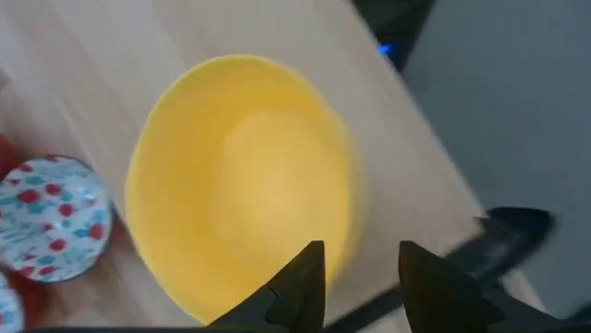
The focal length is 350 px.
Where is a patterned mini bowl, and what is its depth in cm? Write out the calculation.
Location: (49, 211)
Opposite edges: (39, 158), (64, 280)
Apparent size = sqrt((64 - 39)^2 + (280 - 158)^2) = 125 px
True size ≈ 11.9 cm
Depth = focal length * true size / apparent size = 350 * 11.9 / 125 = 33.3 cm
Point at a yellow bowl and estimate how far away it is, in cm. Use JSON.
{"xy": [243, 190], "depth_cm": 18.3}
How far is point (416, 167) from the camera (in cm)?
21.9
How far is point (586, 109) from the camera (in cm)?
117.9
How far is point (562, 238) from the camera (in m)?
1.18
